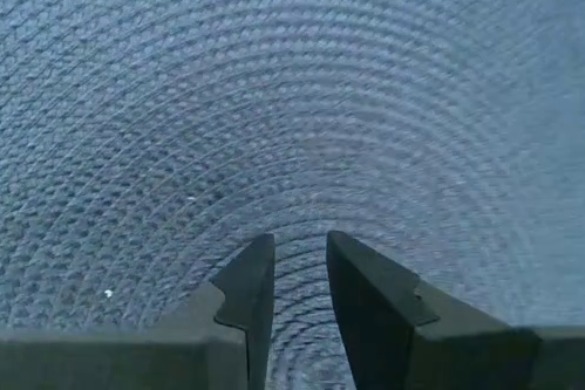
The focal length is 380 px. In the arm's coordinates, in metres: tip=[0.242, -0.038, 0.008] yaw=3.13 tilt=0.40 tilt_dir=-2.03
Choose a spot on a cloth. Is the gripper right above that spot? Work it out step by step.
Cloth: pixel (148, 114)
Going straight down, the gripper lands at: (288, 240)
Error right in the image: about -0.045 m
Error up in the image: about 0.041 m
Image right, in the arm's axes = (cos(yaw), sin(yaw)) = (cos(3.13), sin(3.13)) = (-1.000, 0.012)
Image up, in the arm's axes = (-sin(yaw), cos(yaw)) = (-0.012, -1.000)
Move = error right * image right + error up * image up = -0.045 * (-1.000, 0.012) + 0.041 * (-0.012, -1.000) = (0.045, -0.042) m
New position = tip + move = (0.242, -0.038) + (0.045, -0.042) = (0.287, -0.080) m
Length of the move = sqrt(0.045^2 + (-0.042)^2) = 0.062 m
Lined up (within 0.02 m)? 0.062 >= 0.02, so no
